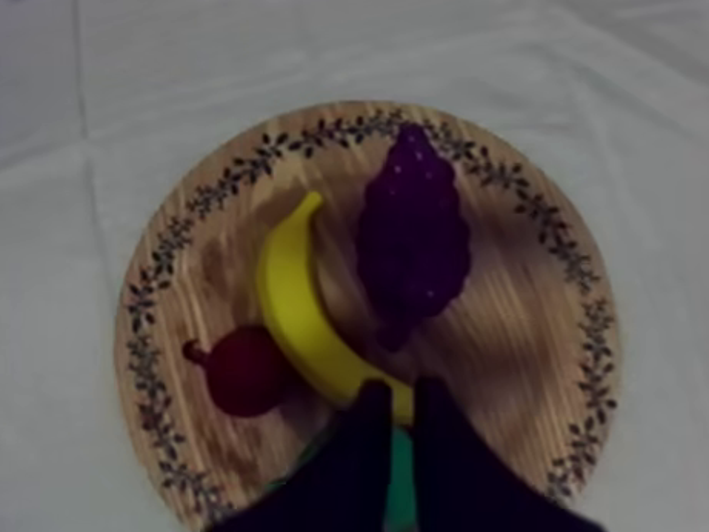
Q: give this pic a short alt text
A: toy fruit on a round wooden board with a leafy border
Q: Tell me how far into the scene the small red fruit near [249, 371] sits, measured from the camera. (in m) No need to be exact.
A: roughly 0.31m
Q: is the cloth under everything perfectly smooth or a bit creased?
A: it's spread out flat but has some creases in it.
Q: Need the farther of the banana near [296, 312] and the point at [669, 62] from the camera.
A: the point at [669, 62]
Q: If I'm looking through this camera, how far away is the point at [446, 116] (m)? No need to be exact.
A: roughly 0.37m
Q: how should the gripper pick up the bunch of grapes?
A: close the jaws across its narrower width around the middle, then lift it straight up.
